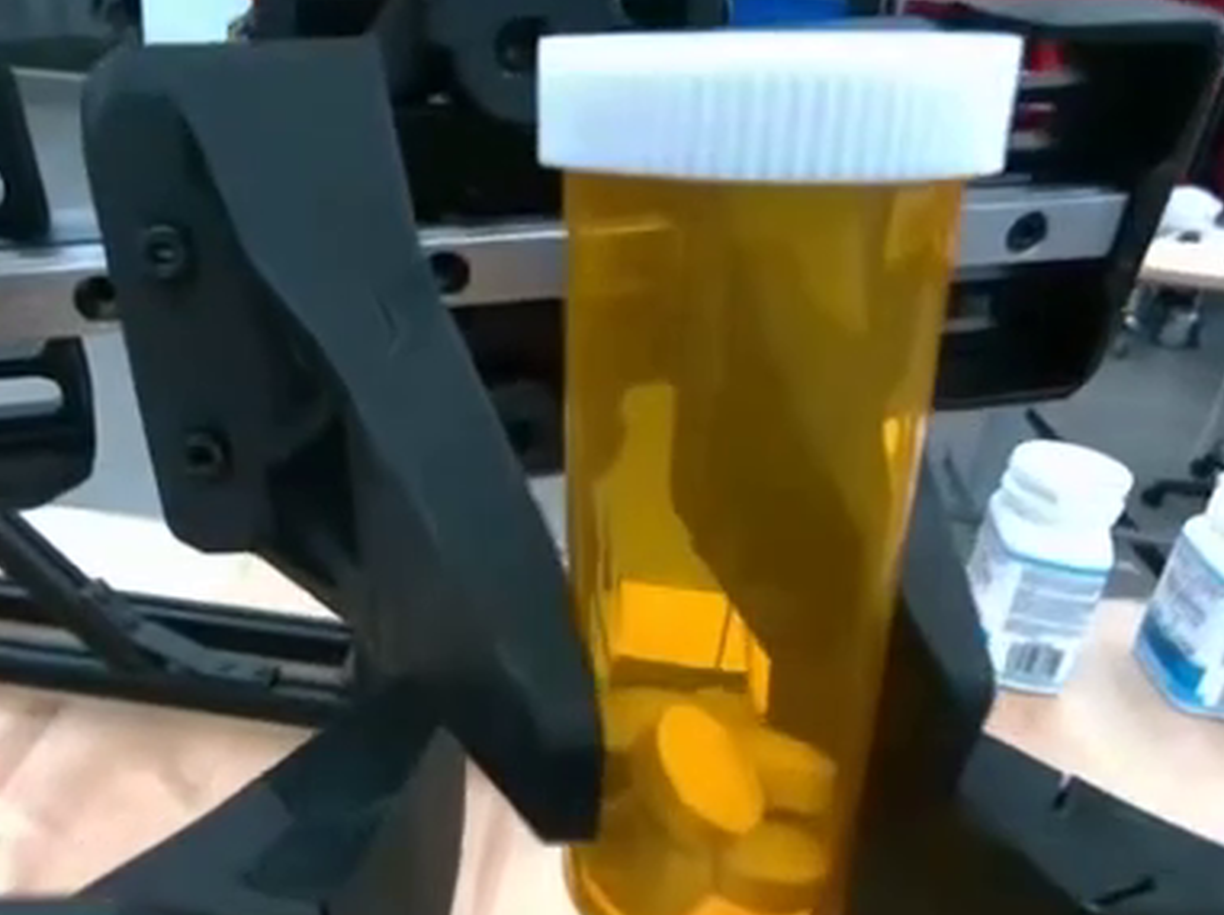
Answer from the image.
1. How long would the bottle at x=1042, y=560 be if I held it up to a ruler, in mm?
89
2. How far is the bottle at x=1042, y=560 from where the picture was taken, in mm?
358
